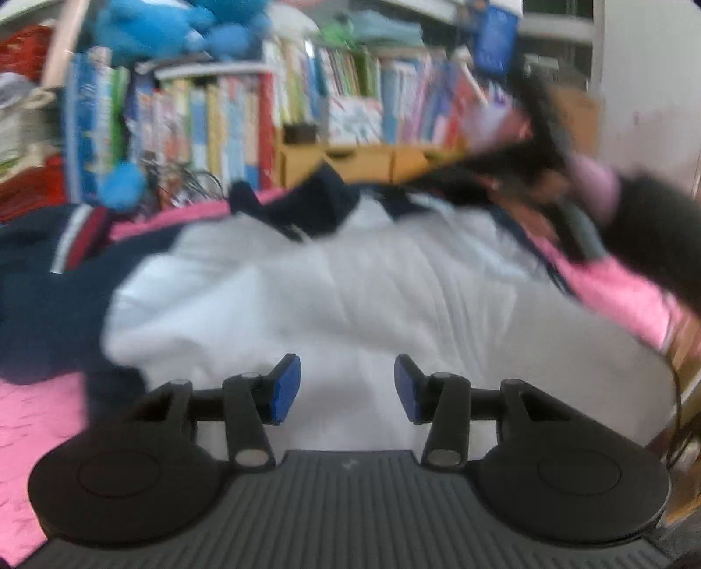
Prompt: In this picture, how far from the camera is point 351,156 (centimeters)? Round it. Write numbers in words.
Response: Fifty-eight centimetres.

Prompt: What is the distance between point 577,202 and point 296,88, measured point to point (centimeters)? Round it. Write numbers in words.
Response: Fifty-one centimetres.

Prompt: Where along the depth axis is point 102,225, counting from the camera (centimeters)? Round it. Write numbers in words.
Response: Twenty-six centimetres.

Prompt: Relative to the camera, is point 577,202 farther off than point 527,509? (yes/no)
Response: Yes.

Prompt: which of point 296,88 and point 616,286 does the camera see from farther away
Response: Point 296,88.

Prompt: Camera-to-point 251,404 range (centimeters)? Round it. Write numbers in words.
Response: Eight centimetres.

